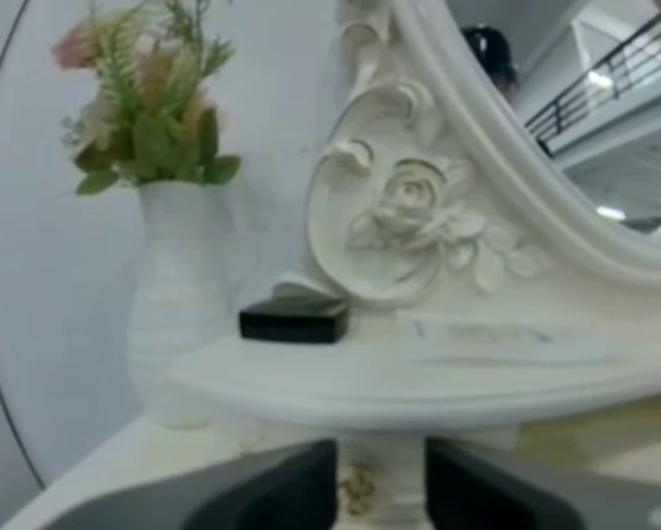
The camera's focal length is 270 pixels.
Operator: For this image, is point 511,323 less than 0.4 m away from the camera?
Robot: yes
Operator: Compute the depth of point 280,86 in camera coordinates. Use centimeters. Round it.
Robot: 25 cm
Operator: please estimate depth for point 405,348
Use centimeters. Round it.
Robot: 14 cm
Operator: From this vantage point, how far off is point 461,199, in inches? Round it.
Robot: 8 in
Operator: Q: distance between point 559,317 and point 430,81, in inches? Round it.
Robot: 9 in
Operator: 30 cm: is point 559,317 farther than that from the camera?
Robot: no
